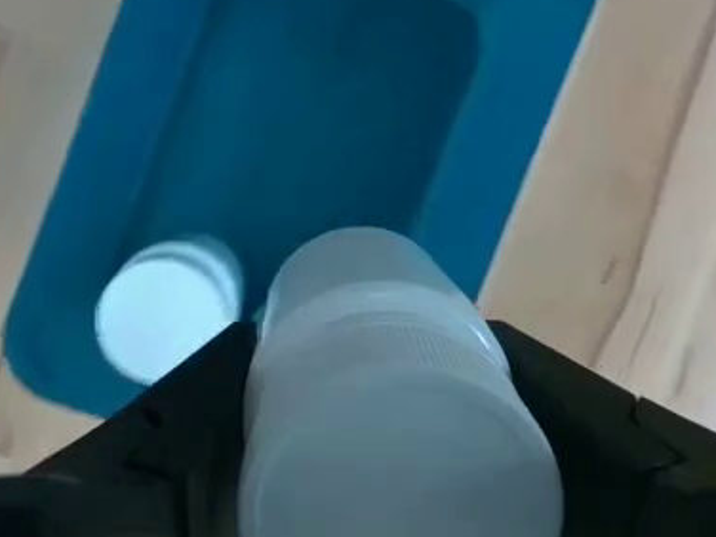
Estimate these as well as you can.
In the comparison between the spot at (x=490, y=435) and the basket at (x=517, y=52), the closer to the camera is the spot at (x=490, y=435).
In camera coordinates, the pill bottle at (x=393, y=414) has a depth of 68 mm.
As the crow flies, the spot at (x=419, y=126) to the basket at (x=517, y=52) is 47 mm.
The estimated depth of the spot at (x=419, y=126) from the camera is 245 mm.
The camera sees the spot at (x=570, y=170) at a depth of 257 mm.
Along the camera's viewing axis, the spot at (x=6, y=389) is 233 mm out.
Ranking the spot at (x=238, y=425) and the spot at (x=625, y=109) by depth, the farther comes out as the spot at (x=625, y=109).
